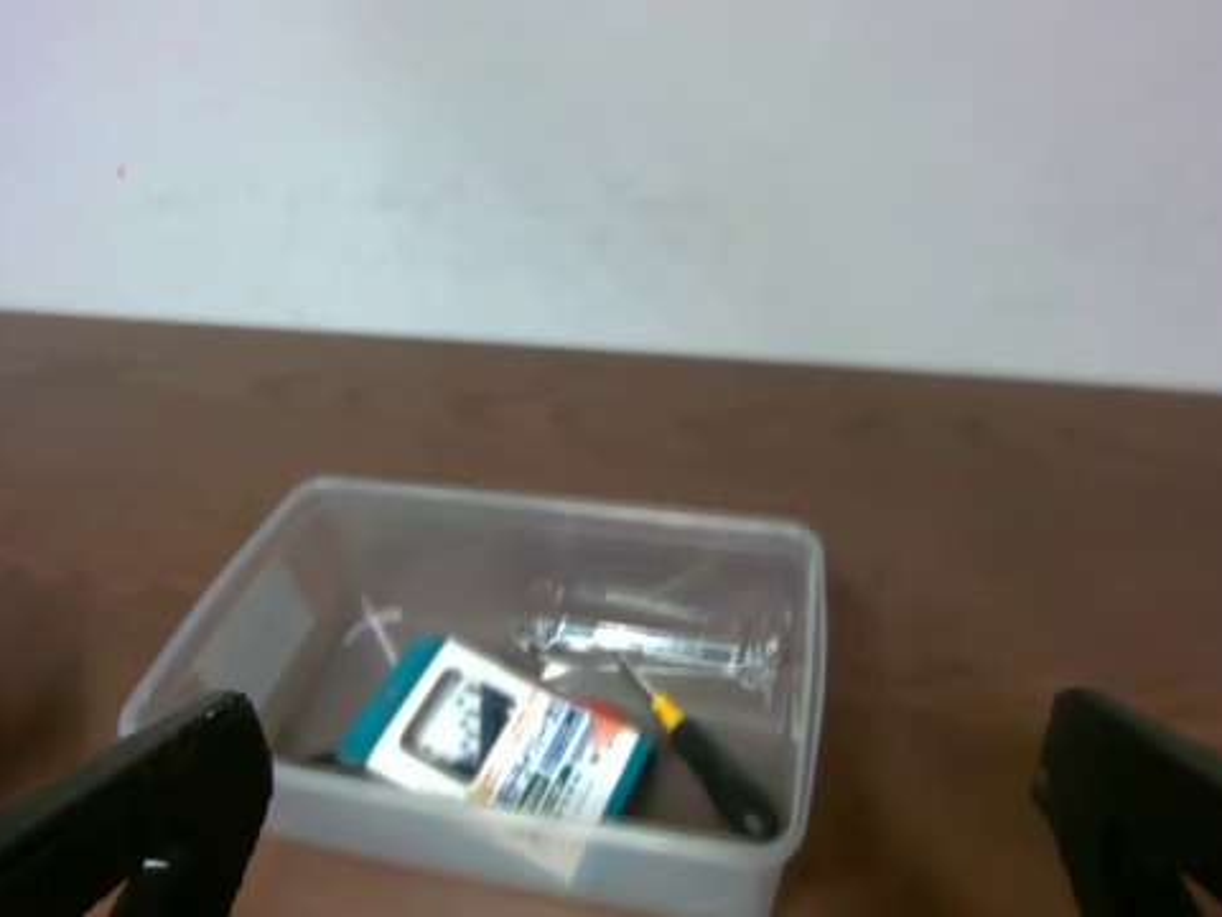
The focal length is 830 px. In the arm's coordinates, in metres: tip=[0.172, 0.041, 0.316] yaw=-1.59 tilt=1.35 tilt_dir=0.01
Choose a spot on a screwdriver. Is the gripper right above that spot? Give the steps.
Screwdriver: pixel (744, 806)
Spot straight below the gripper: below the picture
Offset right in the picture ≈ 0.024 m
Offset up in the picture ≈ 0.165 m
Picture right, in the arm's axes = (cos(yaw), sin(yaw)) = (cos(-1.59), sin(-1.59)) = (-0.019, -1.000)
Picture up, in the arm's axes = (-sin(yaw), cos(yaw)) = (1.000, -0.019)
Move = offset right × picture right + offset up × picture up = 0.024 × (-0.019, -1.000) + 0.165 × (1.000, -0.019) = (0.165, -0.027) m
Target = tip + move = (0.172, 0.041) + (0.165, -0.027) = (0.337, 0.014) m
Distance to move = √(0.165² + (-0.027)²) = 0.167 m
Lined up (within 0.02 m)? 0.167 ≥ 0.02, so no
